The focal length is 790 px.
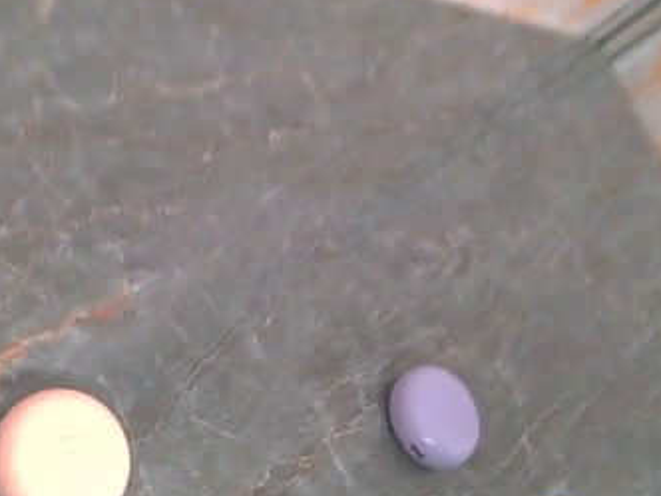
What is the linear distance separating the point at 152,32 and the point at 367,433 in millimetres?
234

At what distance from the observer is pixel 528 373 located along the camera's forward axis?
0.479 m

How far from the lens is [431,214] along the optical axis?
493 millimetres

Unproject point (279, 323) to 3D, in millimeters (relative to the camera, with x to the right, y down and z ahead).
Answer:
(-25, 36, 372)

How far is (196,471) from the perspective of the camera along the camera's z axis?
12.10 inches

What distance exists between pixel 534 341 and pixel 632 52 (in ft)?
1.491

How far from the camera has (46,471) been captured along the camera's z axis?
249 mm

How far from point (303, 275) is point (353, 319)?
34mm

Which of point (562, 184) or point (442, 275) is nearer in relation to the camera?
point (442, 275)

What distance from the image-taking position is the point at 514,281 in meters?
0.515

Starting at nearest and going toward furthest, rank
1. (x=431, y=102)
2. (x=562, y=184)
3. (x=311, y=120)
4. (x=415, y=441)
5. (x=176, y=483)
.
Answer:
(x=176, y=483) < (x=415, y=441) < (x=311, y=120) < (x=431, y=102) < (x=562, y=184)

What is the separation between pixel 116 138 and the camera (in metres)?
0.361

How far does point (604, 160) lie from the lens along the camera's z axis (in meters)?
0.685

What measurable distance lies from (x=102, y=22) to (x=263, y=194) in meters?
0.122

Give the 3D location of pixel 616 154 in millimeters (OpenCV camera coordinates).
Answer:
(238, -79, 704)

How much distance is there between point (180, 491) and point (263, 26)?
0.291 meters

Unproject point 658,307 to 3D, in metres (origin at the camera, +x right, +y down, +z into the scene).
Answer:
(0.238, 0.044, 0.617)

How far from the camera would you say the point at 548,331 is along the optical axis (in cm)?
51.3

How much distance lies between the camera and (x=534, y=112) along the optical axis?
2.125ft

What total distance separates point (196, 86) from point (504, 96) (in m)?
0.299

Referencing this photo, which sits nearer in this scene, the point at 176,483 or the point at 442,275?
the point at 176,483

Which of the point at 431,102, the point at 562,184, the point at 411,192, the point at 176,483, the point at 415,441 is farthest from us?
the point at 562,184

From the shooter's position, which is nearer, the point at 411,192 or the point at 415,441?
the point at 415,441
